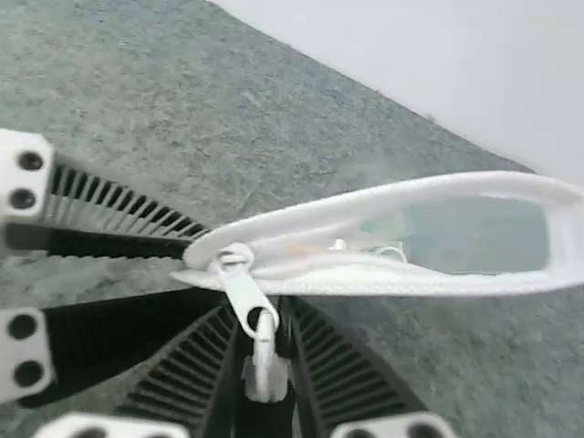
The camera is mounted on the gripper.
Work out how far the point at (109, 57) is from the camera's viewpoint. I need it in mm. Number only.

403

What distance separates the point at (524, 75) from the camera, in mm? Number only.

421

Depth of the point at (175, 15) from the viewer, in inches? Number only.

18.6

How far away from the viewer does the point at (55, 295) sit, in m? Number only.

0.264

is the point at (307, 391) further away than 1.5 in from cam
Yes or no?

Yes

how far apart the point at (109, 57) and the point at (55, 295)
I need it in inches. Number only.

9.8

